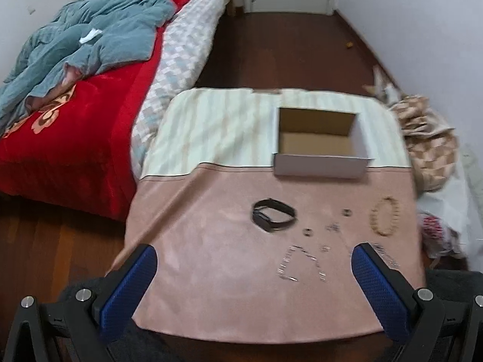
If the pale striped cloth at [227, 127] stays put, which way does the cardboard box at [316, 143] go to reach it, right or left? Left.
Which 3D move takes the cardboard box at [316, 143] to the black wristband at [261, 219], stated as camera left/right, up/down and forward/back distances? Left 12.3 centimetres, down 14.8 centimetres, back 8.5 centimetres.
Against the black wristband, is the pale striped cloth at [227, 127] down or up in the picture? Up.
In this gripper camera view, is the black wristband narrow enough to fit between fingers that open to 20 centimetres? True or false? True.
